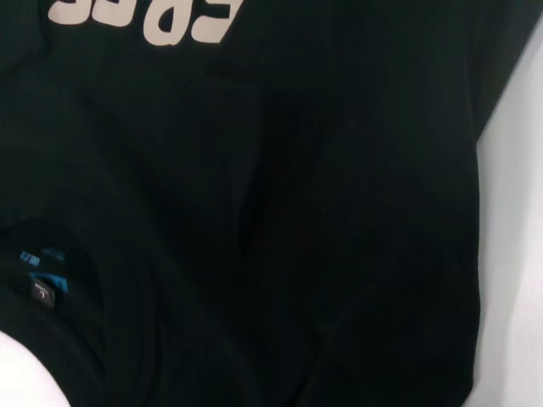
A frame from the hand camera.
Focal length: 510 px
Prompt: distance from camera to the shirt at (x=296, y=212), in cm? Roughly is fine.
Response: Roughly 23 cm.

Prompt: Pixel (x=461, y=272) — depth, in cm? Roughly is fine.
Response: About 20 cm from the camera.

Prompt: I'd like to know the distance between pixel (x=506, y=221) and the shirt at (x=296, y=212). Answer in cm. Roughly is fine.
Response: Looks like 9 cm.

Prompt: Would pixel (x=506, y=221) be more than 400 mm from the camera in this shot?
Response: No.

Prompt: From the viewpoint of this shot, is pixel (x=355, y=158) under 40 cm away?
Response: Yes.

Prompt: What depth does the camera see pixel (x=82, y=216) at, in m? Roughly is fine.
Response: Approximately 0.29 m.

